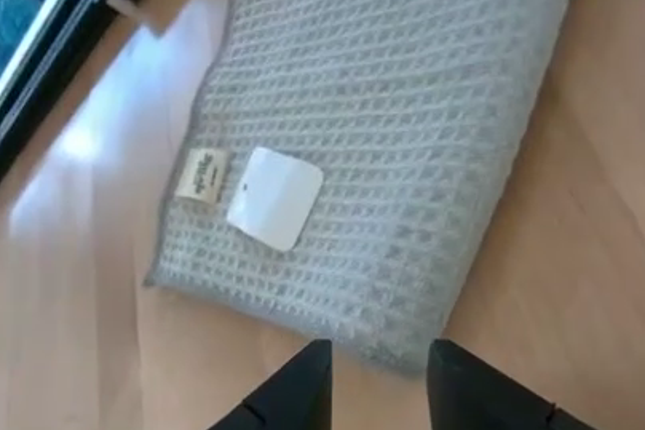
- left or right from the jaws to the white label at pixel (273, 197): left
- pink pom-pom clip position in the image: no pink pom-pom clip visible
